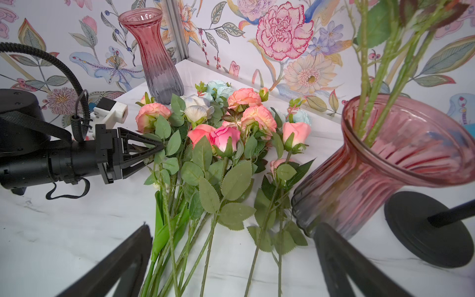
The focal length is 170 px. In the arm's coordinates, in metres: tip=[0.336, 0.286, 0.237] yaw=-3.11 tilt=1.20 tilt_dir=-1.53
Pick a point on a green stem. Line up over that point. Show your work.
Green stem: pixel (268, 212)
Spot straight below the gripper: (237, 279)
Offset right in the picture: about 0.055 m
Offset up in the picture: about 0.085 m
Picture right, in the arm's axes = (cos(yaw), sin(yaw)) = (cos(-3.11), sin(-3.11)) = (-1.000, -0.032)
Picture up, in the arm's axes = (-sin(yaw), cos(yaw)) = (0.032, -1.000)
Move = offset right * picture right + offset up * picture up = 0.055 * (-1.000, -0.032) + 0.085 * (0.032, -1.000) = (-0.052, -0.087) m
New position = tip + move = (0.336, 0.286) + (-0.052, -0.087) = (0.284, 0.199) m
Distance to move = sqrt((-0.052)^2 + (-0.087)^2) = 0.101 m
Lined up to begin with (within 0.02 m)? 0.101 >= 0.02, so no
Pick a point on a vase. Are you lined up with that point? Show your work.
Vase: pixel (421, 153)
Spot straight below the gripper: (237, 279)
Offset right in the picture: about 0.180 m
Offset up in the picture: about 0.074 m
Picture right, in the arm's axes = (cos(yaw), sin(yaw)) = (cos(-3.11), sin(-3.11)) = (-1.000, -0.032)
Picture up, in the arm's axes = (-sin(yaw), cos(yaw)) = (0.032, -1.000)
Move = offset right * picture right + offset up * picture up = 0.180 * (-1.000, -0.032) + 0.074 * (0.032, -1.000) = (-0.178, -0.080) m
New position = tip + move = (0.336, 0.286) + (-0.178, -0.080) = (0.158, 0.206) m
Distance to move = sqrt((-0.178)^2 + (-0.080)^2) = 0.195 m
Lined up (within 0.02 m)? 0.195 >= 0.02, so no
